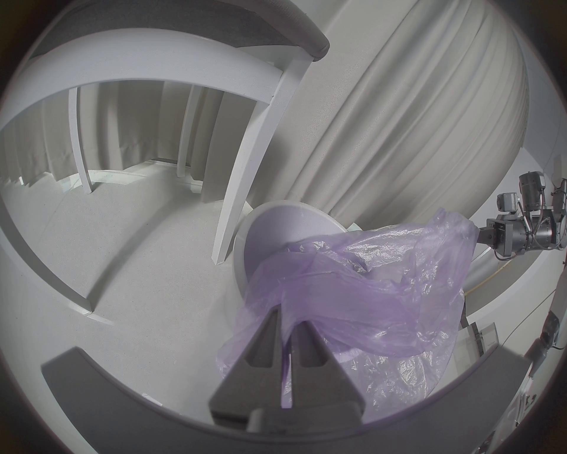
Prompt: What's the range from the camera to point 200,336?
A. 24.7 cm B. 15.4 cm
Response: A

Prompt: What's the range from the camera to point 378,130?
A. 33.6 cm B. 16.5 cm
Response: A

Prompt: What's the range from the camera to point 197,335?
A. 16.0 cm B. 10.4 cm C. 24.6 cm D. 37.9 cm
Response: C

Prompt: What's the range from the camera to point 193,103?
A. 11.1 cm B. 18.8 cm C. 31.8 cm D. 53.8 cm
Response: C

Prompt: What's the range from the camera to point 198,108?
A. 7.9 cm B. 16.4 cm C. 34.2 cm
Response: C

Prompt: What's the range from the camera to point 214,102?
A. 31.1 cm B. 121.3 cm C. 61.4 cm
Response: A

